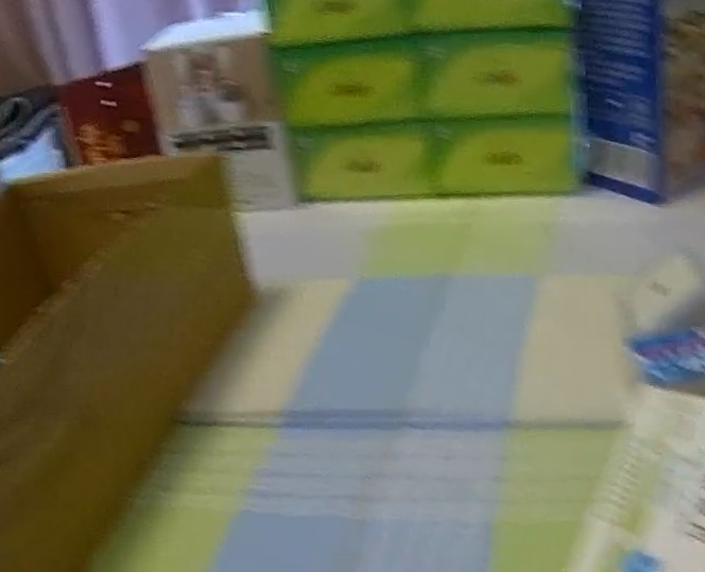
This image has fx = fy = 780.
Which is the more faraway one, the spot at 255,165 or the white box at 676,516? the spot at 255,165
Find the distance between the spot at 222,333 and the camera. 575 millimeters
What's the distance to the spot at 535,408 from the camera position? 457 millimeters
